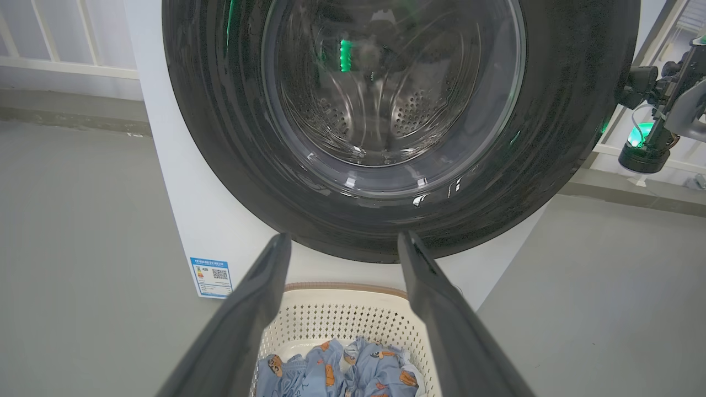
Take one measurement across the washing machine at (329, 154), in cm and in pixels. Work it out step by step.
Actual span ≈ 54.5 cm
Opposite edges: (158, 154), (587, 154)
Apparent span = 587 - 158 = 429 px
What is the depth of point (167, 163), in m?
0.368
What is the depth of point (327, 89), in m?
0.363
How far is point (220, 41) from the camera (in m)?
0.282
